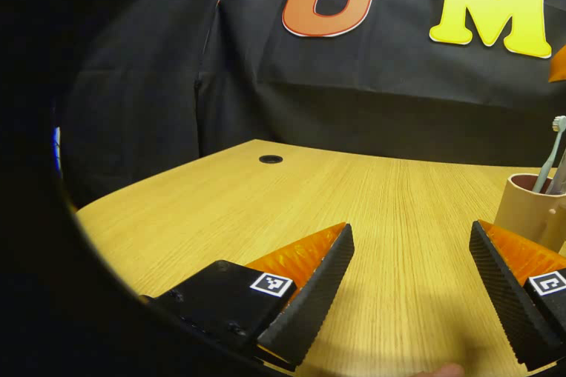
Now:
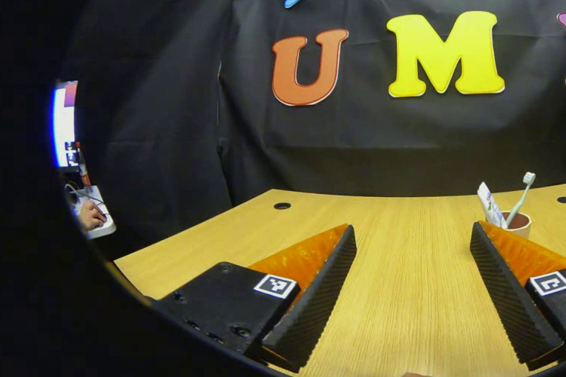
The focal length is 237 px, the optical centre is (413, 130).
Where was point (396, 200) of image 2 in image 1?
[423, 163]
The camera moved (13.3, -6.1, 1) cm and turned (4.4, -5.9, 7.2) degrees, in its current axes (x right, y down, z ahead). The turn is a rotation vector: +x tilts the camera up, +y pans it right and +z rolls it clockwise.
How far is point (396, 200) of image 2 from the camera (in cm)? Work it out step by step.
In image 1: (423, 163)
Lens distortion: too large to triangulate
Estimated depth ≈ 53.2 cm
